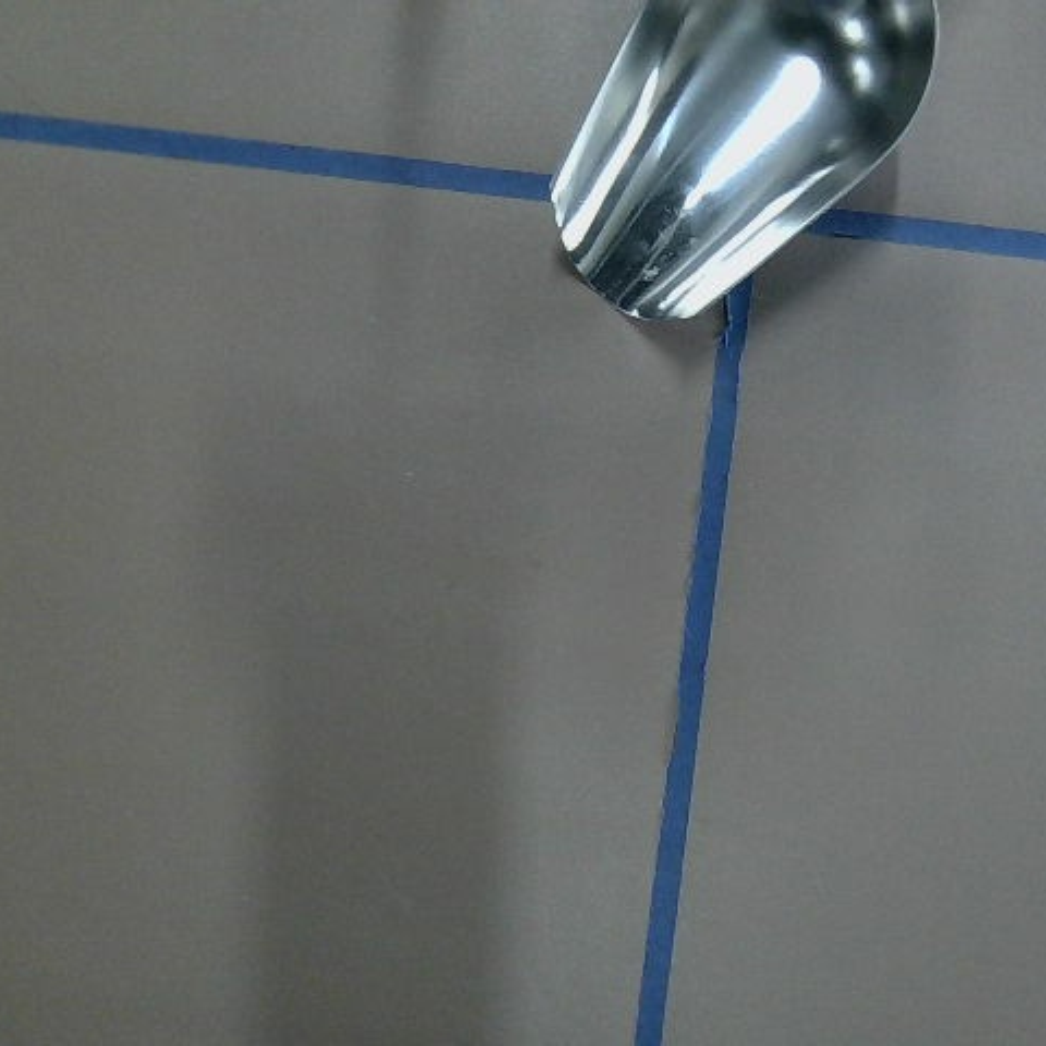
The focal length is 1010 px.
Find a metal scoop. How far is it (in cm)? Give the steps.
Pixel: (737, 118)
Opposite edges: (567, 159), (881, 159)
Apparent span = 881 - 567 = 314 px
Actual span ≈ 10.7 cm
Distance from the camera = focal length × actual span / apparent span = 1010 × 10.7 / 314 = 34.4 cm
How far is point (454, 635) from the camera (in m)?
0.372
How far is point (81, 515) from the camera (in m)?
0.371
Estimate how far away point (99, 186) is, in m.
0.370
